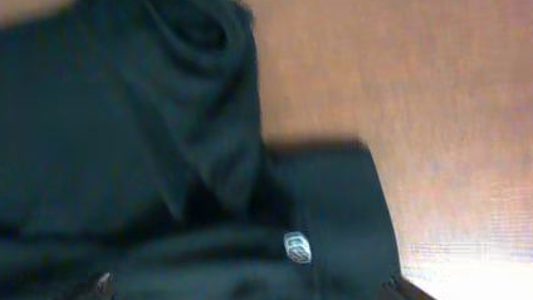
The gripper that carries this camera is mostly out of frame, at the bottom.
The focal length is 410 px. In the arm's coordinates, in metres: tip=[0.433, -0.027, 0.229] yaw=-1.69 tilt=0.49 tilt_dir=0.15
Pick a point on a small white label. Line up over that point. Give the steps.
Small white label: pixel (297, 246)
Where the gripper would land: (287, 204)
Offset right in the image ≈ 0.008 m
Offset up in the image ≈ -0.029 m
Image right, in the arm's axes = (cos(yaw), sin(yaw)) = (cos(-1.69), sin(-1.69)) = (-0.119, -0.993)
Image up, in the arm's axes = (-sin(yaw), cos(yaw)) = (0.993, -0.119)
Move = offset right × image right + offset up × image up = 0.008 × (-0.119, -0.993) + (-0.029) × (0.993, -0.119) = (-0.030, -0.004) m
Goal = tip + move = (0.433, -0.027) + (-0.030, -0.004) = (0.403, -0.031) m
Distance to move = √((-0.030)² + (-0.004)²) = 0.030 m
Lined up already (within 0.02 m)? 0.030 ≥ 0.02, so no
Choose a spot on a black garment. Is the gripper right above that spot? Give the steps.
Black garment: pixel (60, 160)
Where the gripper would land: (287, 204)
Offset right in the image ≈ -0.193 m
Offset up in the image ≈ 0.034 m
Image right, in the arm's axes = (cos(yaw), sin(yaw)) = (cos(-1.69), sin(-1.69)) = (-0.119, -0.993)
Image up, in the arm's axes = (-sin(yaw), cos(yaw)) = (0.993, -0.119)
Move = offset right × image right + offset up × image up = -0.193 × (-0.119, -0.993) + 0.034 × (0.993, -0.119) = (0.057, 0.188) m
Goal = tip + move = (0.433, -0.027) + (0.057, 0.188) = (0.490, 0.161) m
Distance to move = √(0.057² + 0.188²) = 0.196 m
Lined up (within 0.02 m)? 0.196 ≥ 0.02, so no
